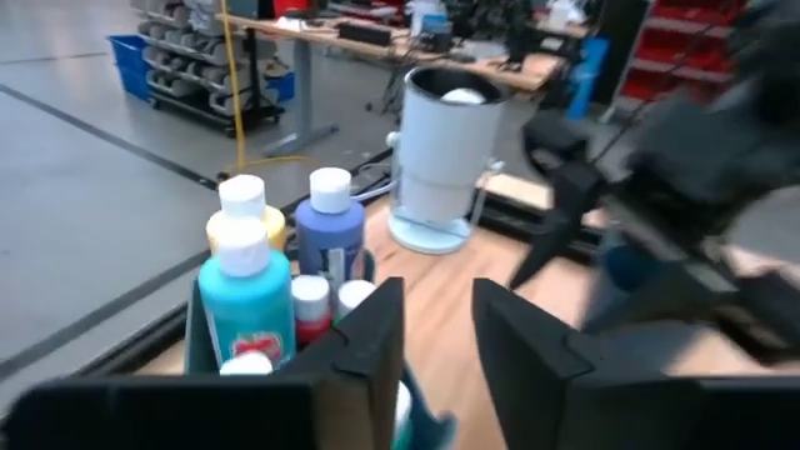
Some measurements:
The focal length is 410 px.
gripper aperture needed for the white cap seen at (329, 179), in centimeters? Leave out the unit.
2.7
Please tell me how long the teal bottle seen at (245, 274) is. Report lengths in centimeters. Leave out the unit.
7.5
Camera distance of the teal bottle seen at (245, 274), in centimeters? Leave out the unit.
21.9
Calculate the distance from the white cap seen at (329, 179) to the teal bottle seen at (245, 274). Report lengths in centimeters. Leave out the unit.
8.9
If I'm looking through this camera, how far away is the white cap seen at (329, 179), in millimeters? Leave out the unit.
277
